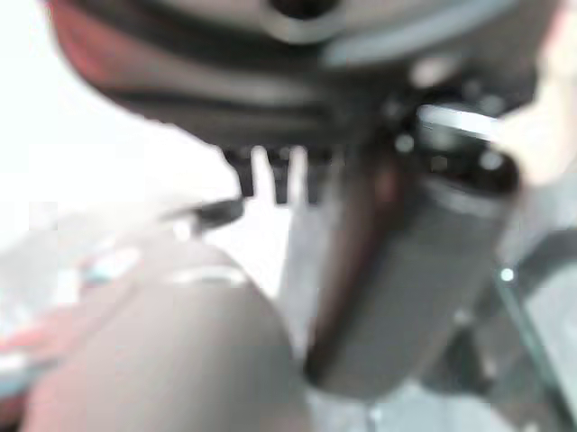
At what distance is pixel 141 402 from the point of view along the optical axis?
3.6cm

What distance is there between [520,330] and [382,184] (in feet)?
0.660

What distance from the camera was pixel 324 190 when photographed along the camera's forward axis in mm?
110

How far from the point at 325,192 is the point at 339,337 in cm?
6.0

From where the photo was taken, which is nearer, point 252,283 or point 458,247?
point 458,247

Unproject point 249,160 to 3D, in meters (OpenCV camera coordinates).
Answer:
(-0.023, -0.029, 0.120)

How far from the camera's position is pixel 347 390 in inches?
3.55

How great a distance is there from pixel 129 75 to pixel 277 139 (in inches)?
1.01

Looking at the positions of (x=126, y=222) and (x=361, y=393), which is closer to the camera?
(x=361, y=393)

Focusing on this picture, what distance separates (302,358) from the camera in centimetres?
9.8

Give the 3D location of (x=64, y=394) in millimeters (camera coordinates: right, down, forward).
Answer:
(-32, 23, 37)

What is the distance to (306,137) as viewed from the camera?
0.164 feet

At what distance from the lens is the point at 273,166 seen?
0.129 metres

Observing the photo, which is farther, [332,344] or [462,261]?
[332,344]

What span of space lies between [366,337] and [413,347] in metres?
0.011

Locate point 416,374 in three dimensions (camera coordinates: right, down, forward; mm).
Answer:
(38, 49, 91)

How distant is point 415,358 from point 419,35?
70mm

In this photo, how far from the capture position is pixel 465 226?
0.136 feet

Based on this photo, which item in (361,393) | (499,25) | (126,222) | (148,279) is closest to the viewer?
(499,25)

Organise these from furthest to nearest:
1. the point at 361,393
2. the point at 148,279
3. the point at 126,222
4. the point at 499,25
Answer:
the point at 126,222 > the point at 361,393 > the point at 148,279 > the point at 499,25

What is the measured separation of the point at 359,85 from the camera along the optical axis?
41 mm

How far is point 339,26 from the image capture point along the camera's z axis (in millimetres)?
37

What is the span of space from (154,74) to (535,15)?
0.185ft
